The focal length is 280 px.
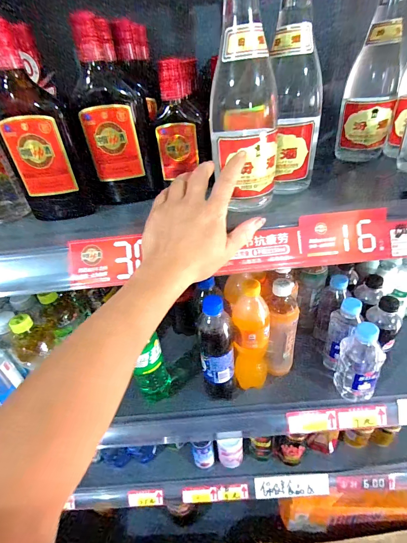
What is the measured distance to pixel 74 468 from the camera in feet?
0.692

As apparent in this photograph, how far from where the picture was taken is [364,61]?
1.313 ft

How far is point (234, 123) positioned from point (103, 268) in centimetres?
20.7

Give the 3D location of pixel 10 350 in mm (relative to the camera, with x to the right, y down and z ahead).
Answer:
(-345, 141, 505)

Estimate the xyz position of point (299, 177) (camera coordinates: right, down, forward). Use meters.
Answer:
(0.125, -0.122, 0.368)

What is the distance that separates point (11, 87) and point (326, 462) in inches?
37.38

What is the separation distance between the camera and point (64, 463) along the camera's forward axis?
0.204m

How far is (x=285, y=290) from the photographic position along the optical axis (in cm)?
47.8

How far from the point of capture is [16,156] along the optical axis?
13.03 inches

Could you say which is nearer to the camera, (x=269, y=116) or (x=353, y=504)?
(x=269, y=116)

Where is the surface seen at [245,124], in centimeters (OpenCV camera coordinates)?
(4.4, -15.6, 30.0)

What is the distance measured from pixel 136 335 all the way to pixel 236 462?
661 mm

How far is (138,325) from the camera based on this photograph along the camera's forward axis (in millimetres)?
248

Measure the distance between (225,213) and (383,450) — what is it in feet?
2.621

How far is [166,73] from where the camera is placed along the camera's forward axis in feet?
1.098

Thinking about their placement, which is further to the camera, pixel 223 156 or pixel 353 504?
pixel 353 504

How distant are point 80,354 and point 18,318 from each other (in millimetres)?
316

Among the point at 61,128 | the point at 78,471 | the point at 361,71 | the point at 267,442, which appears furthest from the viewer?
the point at 267,442

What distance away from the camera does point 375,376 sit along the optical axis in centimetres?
48.1

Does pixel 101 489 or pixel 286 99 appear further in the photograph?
pixel 101 489

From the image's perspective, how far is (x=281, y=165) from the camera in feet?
1.155

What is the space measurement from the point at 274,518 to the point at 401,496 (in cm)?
41.8

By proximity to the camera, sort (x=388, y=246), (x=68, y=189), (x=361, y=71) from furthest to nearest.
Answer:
(x=361, y=71) > (x=68, y=189) > (x=388, y=246)
